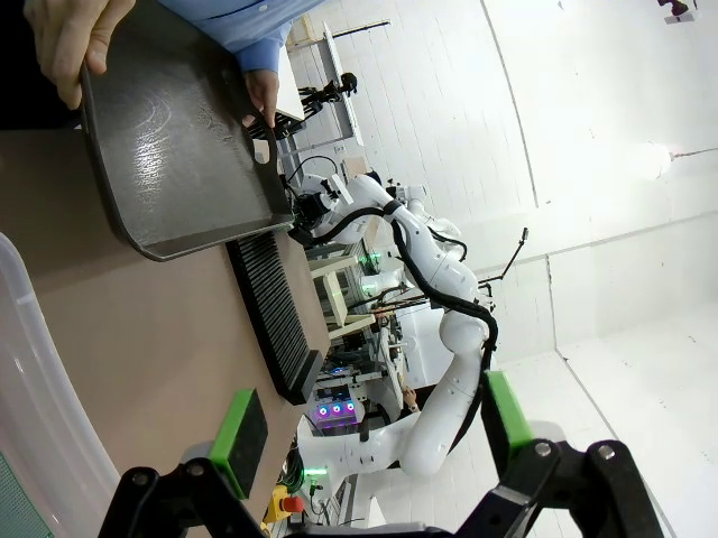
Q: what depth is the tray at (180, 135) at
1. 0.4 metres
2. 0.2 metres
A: 1. 0.4 metres
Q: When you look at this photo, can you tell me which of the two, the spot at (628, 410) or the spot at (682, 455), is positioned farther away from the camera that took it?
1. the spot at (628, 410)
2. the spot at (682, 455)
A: 1. the spot at (628, 410)
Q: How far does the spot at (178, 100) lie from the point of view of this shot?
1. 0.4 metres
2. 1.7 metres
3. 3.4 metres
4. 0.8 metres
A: 1. 0.4 metres
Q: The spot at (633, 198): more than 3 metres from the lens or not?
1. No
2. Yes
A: 2. Yes
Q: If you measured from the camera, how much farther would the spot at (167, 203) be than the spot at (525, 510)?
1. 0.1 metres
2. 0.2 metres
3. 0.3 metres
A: 3. 0.3 metres
